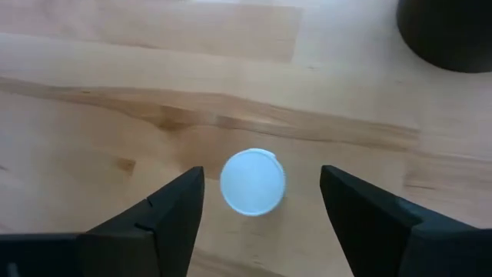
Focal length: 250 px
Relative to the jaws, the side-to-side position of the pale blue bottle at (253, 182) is 0.7 centimetres to the left.
